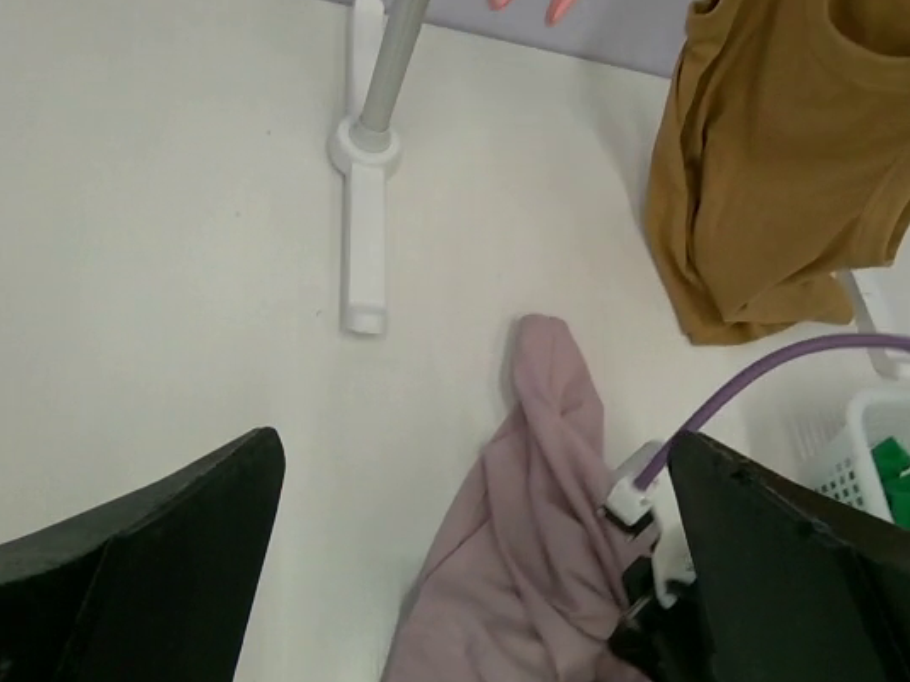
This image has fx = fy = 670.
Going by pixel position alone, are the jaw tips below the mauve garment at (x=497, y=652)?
no
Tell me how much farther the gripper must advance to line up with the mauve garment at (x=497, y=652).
~57 millimeters
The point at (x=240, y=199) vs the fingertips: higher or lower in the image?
higher
